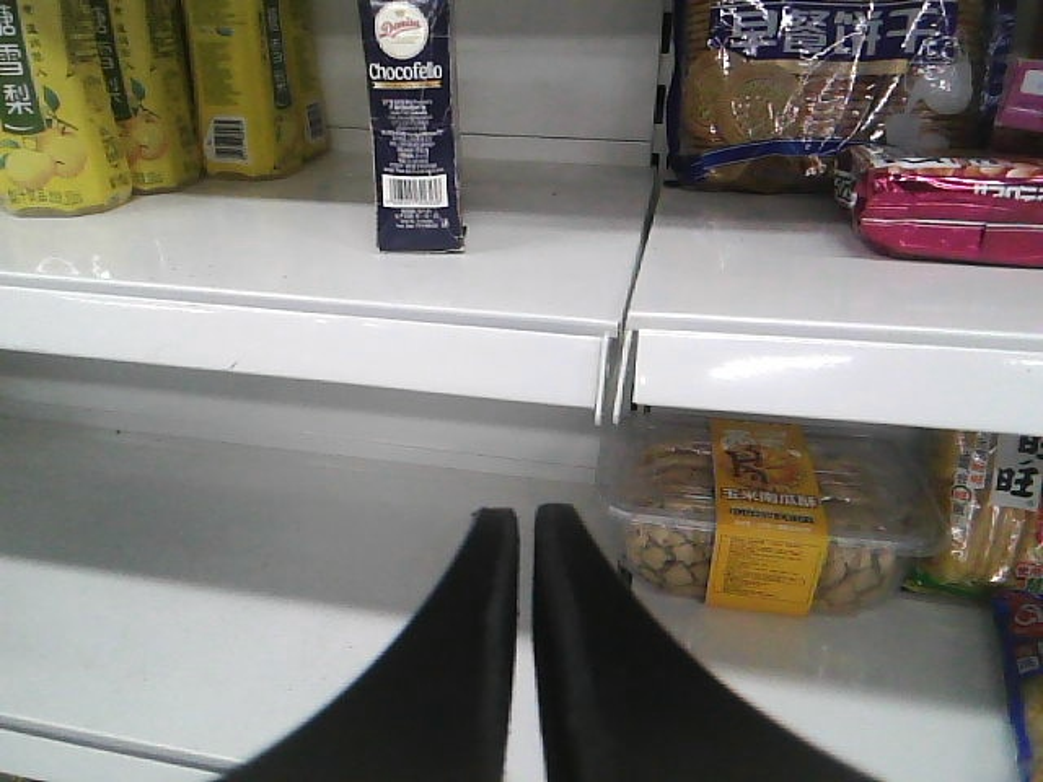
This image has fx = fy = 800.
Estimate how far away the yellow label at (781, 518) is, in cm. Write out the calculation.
Real span ≈ 7.1 cm
Edges: (717, 517), (825, 519)
Span in the image = √((825 − 717)² + (519 − 517)²) = 108 px
Depth = focal length × real span ÷ span in the image = 800 × 7.1 ÷ 108 = 52.6 cm
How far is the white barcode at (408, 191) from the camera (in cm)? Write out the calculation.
Real span ≈ 3.0 cm
Edges: (383, 191), (445, 191)
Span in the image = 445 − 383 = 62 px
Depth = focal length × real span ÷ span in the image = 800 × 3.0 ÷ 62 = 38.7 cm
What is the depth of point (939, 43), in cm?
46.9
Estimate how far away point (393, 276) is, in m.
0.372
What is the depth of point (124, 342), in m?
0.356
